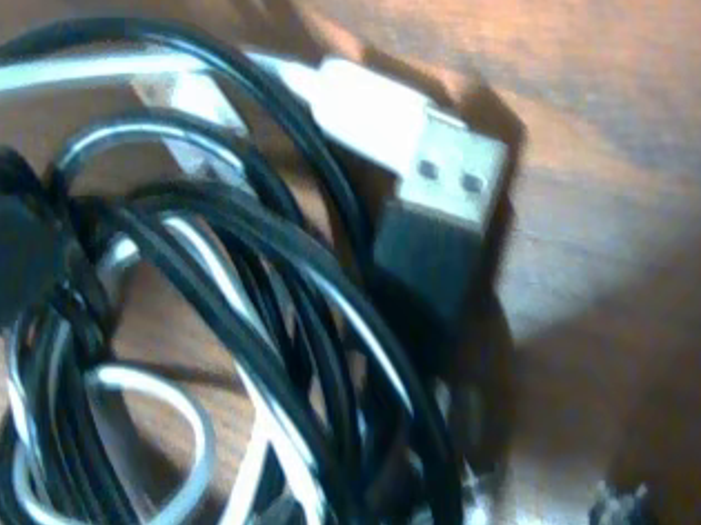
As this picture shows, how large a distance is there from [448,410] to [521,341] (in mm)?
17

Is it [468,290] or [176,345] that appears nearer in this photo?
[468,290]

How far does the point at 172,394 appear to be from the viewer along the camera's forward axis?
147 mm

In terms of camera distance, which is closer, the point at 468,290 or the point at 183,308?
the point at 468,290

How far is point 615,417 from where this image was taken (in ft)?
0.298

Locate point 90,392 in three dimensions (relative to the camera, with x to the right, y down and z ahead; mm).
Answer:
(-52, 27, 153)

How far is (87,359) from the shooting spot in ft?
0.492

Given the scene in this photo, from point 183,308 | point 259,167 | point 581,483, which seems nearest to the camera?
point 581,483

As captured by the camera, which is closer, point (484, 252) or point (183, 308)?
point (484, 252)

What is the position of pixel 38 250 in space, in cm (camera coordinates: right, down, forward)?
(-4.8, -0.2, 12.1)

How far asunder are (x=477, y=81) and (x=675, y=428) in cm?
5.3

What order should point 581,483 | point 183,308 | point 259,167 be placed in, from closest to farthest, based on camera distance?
point 581,483 < point 259,167 < point 183,308

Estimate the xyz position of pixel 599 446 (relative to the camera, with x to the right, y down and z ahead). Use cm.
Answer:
(3.4, 2.5, 9.2)

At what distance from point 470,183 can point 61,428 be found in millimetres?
97

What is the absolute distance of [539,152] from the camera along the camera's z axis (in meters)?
0.095

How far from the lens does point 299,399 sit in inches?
3.86

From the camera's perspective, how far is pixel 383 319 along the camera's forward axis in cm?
9.6

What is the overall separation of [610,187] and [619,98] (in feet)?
0.036

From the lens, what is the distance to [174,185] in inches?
4.32

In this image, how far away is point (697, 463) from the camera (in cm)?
8.4

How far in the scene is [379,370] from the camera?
9.6cm

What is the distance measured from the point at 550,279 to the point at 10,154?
0.291ft

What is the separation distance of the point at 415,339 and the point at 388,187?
0.076 ft
